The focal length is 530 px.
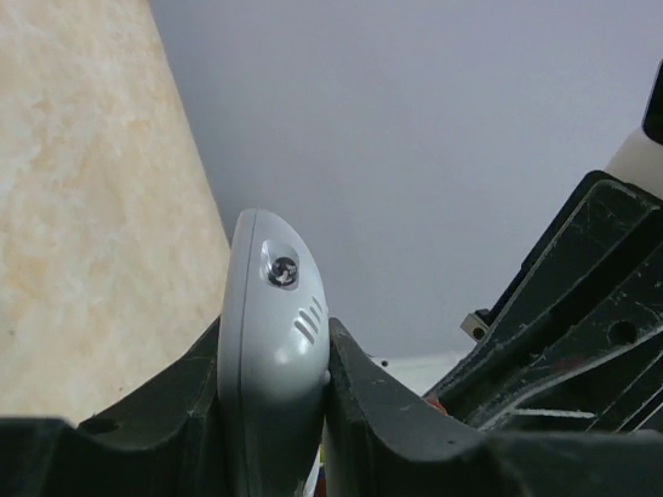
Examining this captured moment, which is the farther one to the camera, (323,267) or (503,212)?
(323,267)

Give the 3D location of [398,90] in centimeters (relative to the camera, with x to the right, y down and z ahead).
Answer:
(8.6, -20.8, 70.6)

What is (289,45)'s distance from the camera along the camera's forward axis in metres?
0.684

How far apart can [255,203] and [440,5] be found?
35.9 centimetres

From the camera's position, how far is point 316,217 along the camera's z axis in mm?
791

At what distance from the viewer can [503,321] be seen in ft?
0.646

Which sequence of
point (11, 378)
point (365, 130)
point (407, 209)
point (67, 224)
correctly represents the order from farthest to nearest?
1. point (407, 209)
2. point (365, 130)
3. point (67, 224)
4. point (11, 378)

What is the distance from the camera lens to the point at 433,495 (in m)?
0.047

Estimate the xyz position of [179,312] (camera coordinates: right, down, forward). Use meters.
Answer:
(-0.161, 0.068, 0.542)

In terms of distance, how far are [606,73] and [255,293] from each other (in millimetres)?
728

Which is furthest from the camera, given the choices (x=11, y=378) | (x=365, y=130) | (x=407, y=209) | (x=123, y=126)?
(x=407, y=209)

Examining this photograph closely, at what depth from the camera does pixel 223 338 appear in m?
0.092

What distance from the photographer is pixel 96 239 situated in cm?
41.0

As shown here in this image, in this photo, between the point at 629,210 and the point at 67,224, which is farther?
the point at 67,224

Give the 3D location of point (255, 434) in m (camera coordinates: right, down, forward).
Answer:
(-0.014, 0.034, 0.093)

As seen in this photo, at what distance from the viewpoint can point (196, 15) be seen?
0.671 m

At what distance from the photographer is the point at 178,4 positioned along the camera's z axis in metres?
0.664

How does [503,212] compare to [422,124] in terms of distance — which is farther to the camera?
[503,212]

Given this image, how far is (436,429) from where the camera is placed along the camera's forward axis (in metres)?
0.077

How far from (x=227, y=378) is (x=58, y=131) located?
37.1cm

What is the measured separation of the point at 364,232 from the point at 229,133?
24.5 cm

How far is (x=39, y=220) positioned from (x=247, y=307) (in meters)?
0.316

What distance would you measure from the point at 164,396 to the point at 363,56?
2.183 ft
